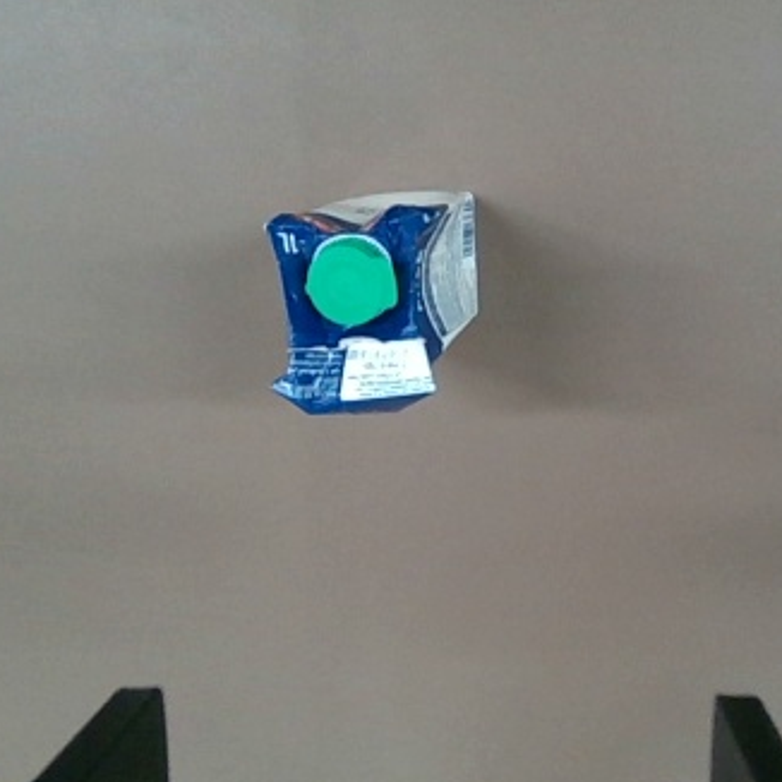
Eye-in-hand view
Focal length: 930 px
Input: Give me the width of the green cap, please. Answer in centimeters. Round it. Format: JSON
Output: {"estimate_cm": 3}
